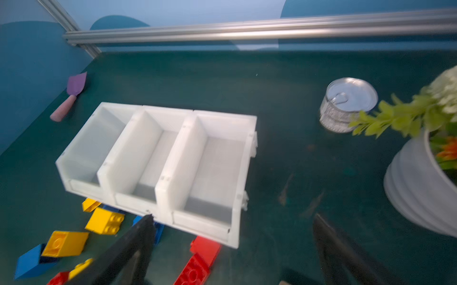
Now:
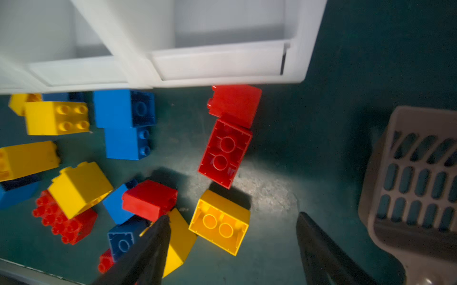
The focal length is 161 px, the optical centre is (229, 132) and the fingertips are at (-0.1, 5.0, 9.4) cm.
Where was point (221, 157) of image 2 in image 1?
[186, 284]
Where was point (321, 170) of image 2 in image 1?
out of view
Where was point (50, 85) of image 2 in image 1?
[117, 204]
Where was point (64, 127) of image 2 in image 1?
[107, 230]
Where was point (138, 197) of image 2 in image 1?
out of view
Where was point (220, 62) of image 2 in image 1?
[202, 227]
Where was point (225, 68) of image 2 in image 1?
[203, 230]
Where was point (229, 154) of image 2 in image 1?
[192, 283]
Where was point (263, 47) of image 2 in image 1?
[220, 227]
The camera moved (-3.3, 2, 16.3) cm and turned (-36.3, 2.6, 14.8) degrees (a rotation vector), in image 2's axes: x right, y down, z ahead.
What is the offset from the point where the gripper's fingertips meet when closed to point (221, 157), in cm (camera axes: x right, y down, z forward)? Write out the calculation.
Match in image 1: (186, 284)
Lens distortion: small, but non-square pixels can throw off triangulation
Depth ≈ 14.0 cm
Right of the camera = (x − centre x) × depth / focal length = (221 − 229) × 14.0 / 161 = -0.7 cm
Down from the camera = (y − centre y) × depth / focal length = (157 − 132) × 14.0 / 161 = 2.2 cm
Offset = (right, down, depth) − fingertips = (-0.7, 2.2, 14.0) − (-0.1, 5.0, 9.4) = (-0.6, -2.8, 4.6) cm
Is that point where the fingertips would close? no
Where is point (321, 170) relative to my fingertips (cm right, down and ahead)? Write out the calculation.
Match in image 1: out of view, so can't triangulate
Depth ≈ 14.3 cm
Right of the camera ≈ 8.2 cm
Down from the camera ≈ 3.2 cm
Offset = (right, down, depth) − fingertips = (8.2, 3.2, 14.3) − (-0.1, 5.0, 9.4) = (8.3, -1.8, 4.9) cm
Is that point where the fingertips would close? no
